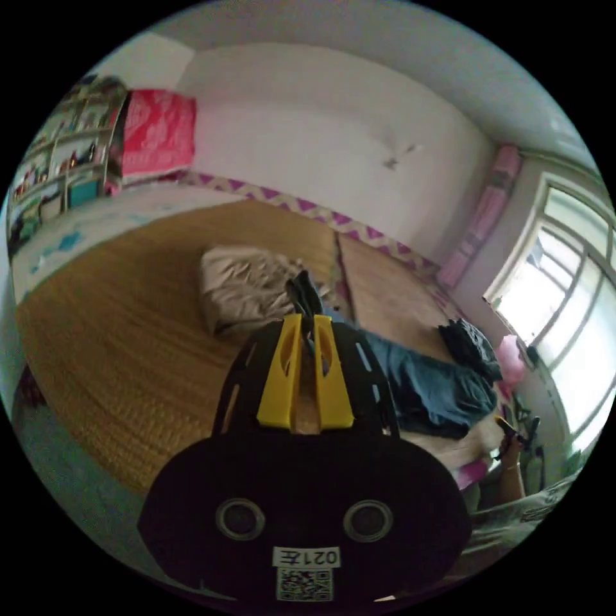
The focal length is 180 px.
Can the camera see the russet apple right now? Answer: no
